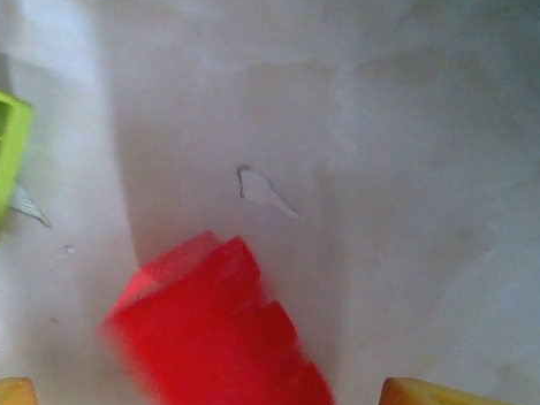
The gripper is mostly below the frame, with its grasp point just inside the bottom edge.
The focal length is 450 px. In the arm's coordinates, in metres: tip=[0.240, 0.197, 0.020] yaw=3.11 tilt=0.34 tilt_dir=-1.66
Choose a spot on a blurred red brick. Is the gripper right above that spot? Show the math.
Blurred red brick: pixel (235, 392)
Where the gripper would land: (209, 401)
Gap right in the image ≈ 0.004 m
Gap up in the image ≈ 0.011 m
Image right, in the arm's axes = (cos(yaw), sin(yaw)) = (cos(3.11), sin(3.11)) = (-1.000, 0.032)
Image up, in the arm's axes = (-sin(yaw), cos(yaw)) = (-0.032, -1.000)
Move = gap right · image right + gap up · image up = 0.004 · (-1.000, 0.032) + 0.011 · (-0.032, -1.000) = (-0.004, -0.011) m
New position = tip + move = (0.240, 0.197) + (-0.004, -0.011) = (0.236, 0.186) m
Length of the move = √((-0.004)² + (-0.011)²) = 0.012 m
Lined up (within 0.02 m)? 0.012 < 0.02, so yes
